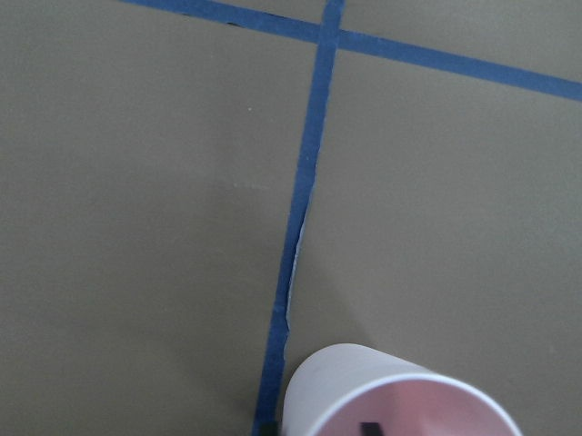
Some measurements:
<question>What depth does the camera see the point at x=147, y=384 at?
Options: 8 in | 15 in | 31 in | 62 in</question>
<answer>8 in</answer>
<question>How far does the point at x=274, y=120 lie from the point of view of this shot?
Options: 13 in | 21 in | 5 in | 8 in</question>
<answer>8 in</answer>
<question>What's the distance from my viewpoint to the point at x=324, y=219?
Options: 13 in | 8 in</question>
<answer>8 in</answer>
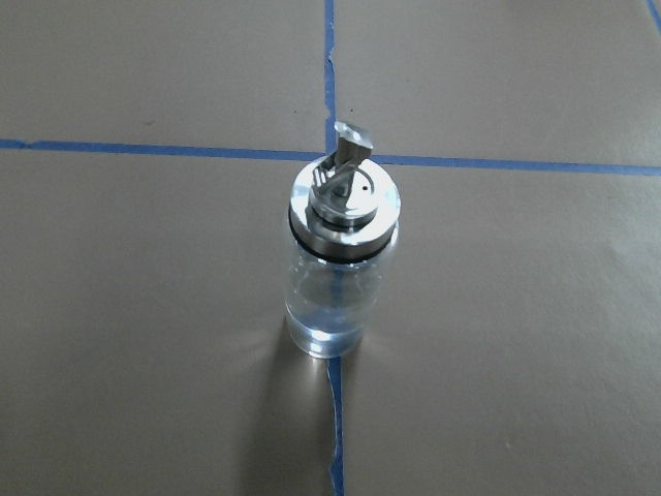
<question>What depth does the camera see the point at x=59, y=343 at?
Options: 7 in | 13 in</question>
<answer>13 in</answer>
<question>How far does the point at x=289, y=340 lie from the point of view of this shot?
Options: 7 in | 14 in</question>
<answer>14 in</answer>
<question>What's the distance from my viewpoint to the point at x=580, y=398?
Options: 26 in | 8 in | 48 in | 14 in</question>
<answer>14 in</answer>
